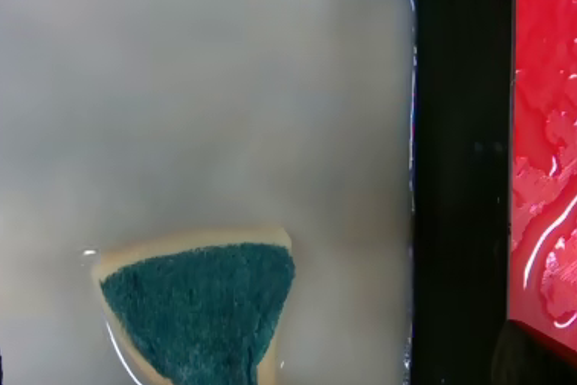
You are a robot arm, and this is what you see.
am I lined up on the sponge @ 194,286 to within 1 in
Yes
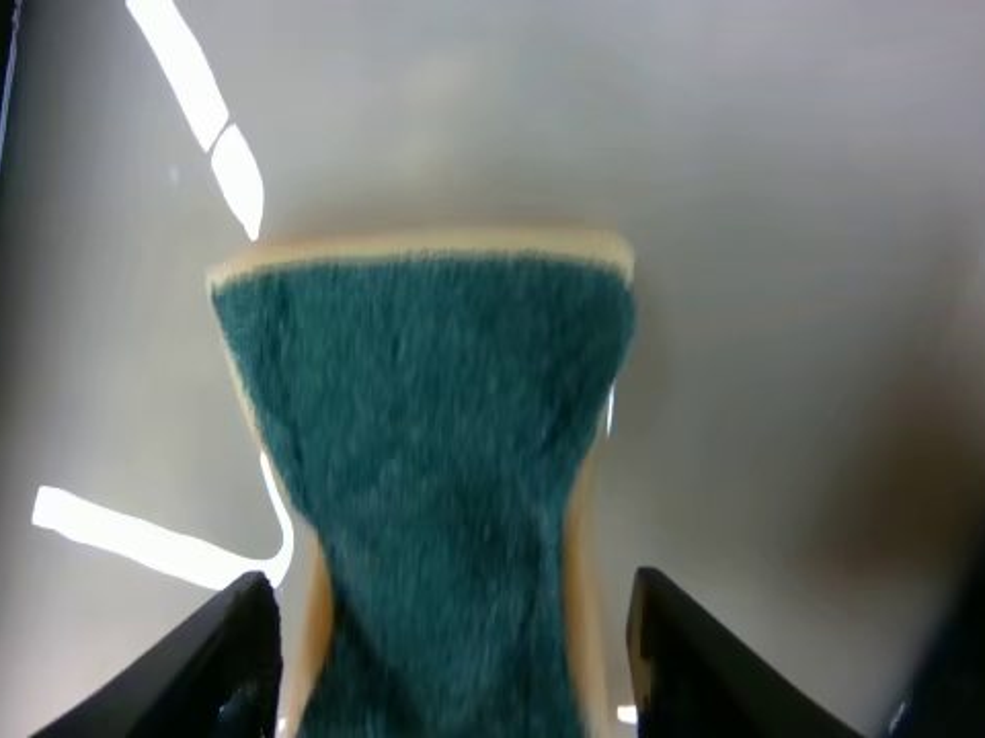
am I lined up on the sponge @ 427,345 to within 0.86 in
No
